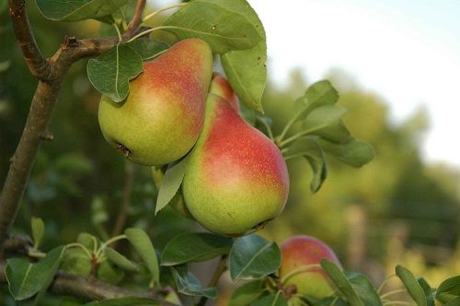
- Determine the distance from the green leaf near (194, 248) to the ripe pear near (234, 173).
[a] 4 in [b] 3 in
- a
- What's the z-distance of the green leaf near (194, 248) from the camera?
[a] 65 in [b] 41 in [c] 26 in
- c
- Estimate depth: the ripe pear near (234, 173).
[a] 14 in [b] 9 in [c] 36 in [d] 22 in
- d
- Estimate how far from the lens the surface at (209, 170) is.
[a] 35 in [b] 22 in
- b
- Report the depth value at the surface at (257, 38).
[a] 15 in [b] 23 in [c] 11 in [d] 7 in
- b
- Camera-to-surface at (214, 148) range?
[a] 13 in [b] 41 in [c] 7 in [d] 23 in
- d
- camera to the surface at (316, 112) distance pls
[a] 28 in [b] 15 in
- a
